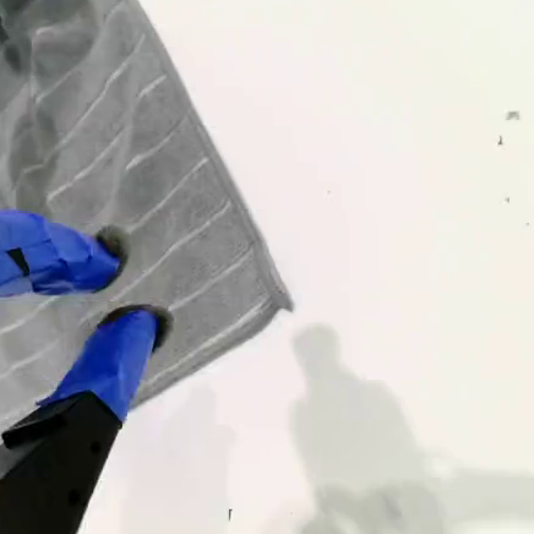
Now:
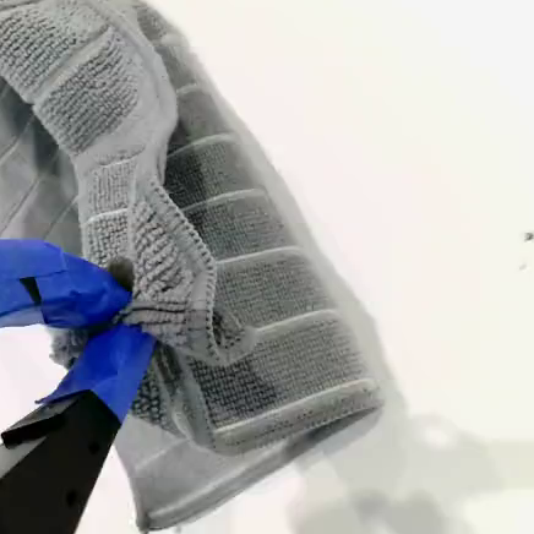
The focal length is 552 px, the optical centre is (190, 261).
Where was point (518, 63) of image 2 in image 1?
out of view
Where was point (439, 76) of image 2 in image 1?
out of view
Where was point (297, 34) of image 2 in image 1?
out of view
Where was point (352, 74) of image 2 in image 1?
out of view
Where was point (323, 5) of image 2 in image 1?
out of view
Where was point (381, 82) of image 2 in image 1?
out of view
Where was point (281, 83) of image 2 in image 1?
out of view
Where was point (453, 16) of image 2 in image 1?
out of view
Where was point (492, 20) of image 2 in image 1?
out of view
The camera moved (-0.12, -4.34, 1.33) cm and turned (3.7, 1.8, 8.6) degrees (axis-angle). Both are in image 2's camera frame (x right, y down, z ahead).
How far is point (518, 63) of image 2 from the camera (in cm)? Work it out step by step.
Same point in image 1: out of view, so can't triangulate
Estimated depth ≈ 17.2 cm
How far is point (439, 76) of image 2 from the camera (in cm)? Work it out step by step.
Same point in image 1: out of view, so can't triangulate
Estimated depth ≈ 18.5 cm
